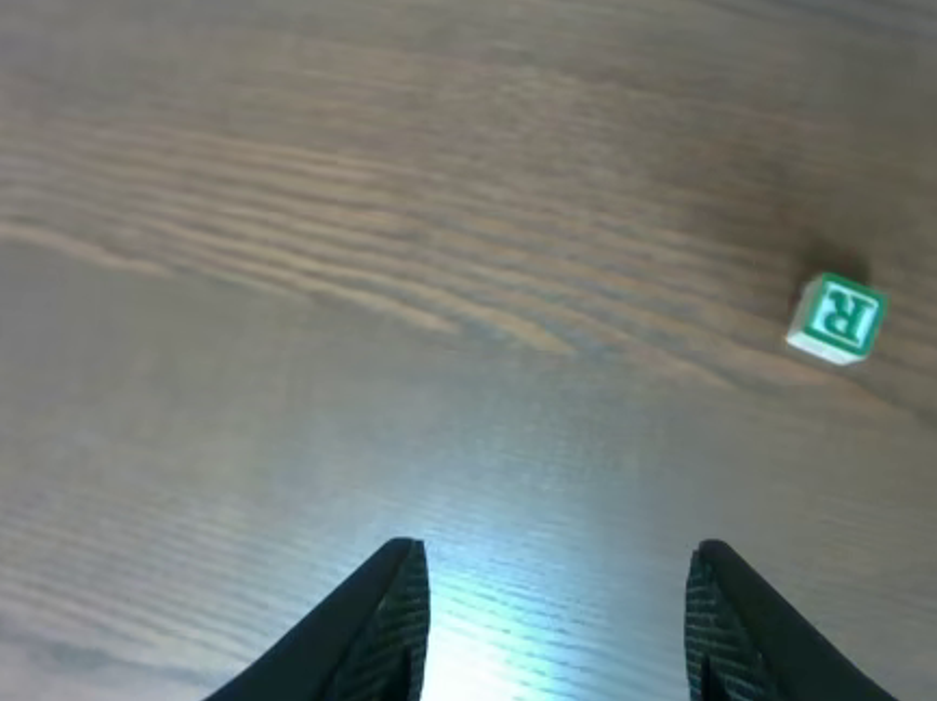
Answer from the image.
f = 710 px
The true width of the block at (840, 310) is 3.4 cm.
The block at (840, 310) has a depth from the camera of 30.4 cm.
